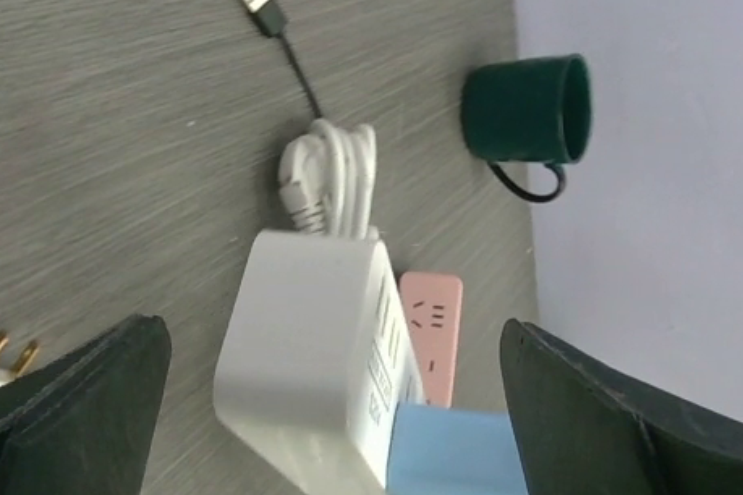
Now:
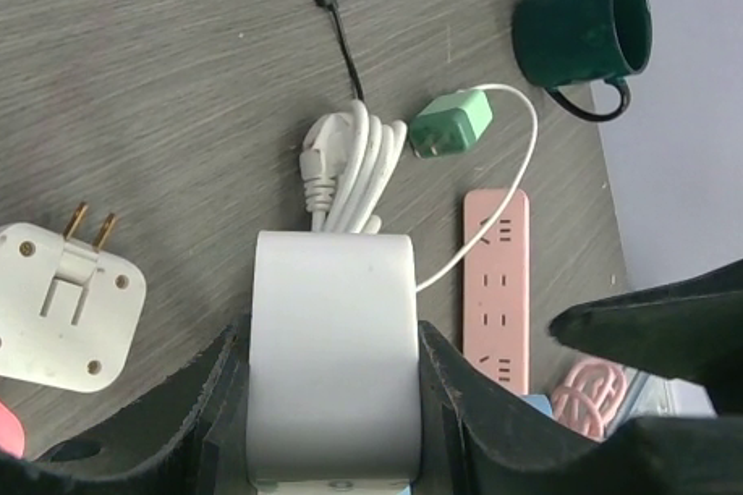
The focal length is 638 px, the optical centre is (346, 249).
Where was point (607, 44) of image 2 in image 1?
[551, 133]
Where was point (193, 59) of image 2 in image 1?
[137, 152]
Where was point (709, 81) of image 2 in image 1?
[637, 164]
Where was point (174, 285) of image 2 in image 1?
hidden
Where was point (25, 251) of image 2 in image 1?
out of view
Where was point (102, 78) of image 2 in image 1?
[34, 180]
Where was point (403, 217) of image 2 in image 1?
hidden
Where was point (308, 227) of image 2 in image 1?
hidden
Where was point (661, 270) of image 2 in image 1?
[571, 330]
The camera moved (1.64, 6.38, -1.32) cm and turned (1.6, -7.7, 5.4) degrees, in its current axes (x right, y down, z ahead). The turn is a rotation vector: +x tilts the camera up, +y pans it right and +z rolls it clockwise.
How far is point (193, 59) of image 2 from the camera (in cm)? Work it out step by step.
Same point in image 1: (137, 152)
Lens distortion: small
With the camera's turn undone = (137, 152) rotated by (-1.6, 7.7, -5.4) degrees = (222, 189)
Shift in y = 189 - 59 = 130 px
Pixels from centre = 189 - 249 = -60 px
Depth = (focal length * move down - pixels from centre * move ahead) / shift = (638 * 6.38 - (-60) * (-1.32)) / 130 = (4070.44 - 79.2) / 130 = 3991.24 / 130 = 30.7 cm
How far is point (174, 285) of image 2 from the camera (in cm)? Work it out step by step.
Same point in image 1: hidden, so can't triangulate
Depth: about 29.7 cm
